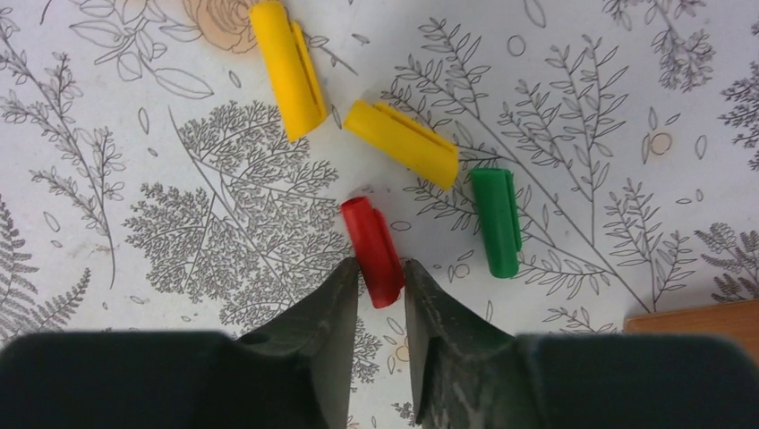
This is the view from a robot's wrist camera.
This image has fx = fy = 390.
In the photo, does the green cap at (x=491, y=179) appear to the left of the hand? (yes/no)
no
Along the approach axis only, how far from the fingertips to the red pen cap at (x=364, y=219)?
About 0.6 centimeters along the axis.
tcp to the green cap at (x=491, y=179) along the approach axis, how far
Around 1.3 centimeters forward.
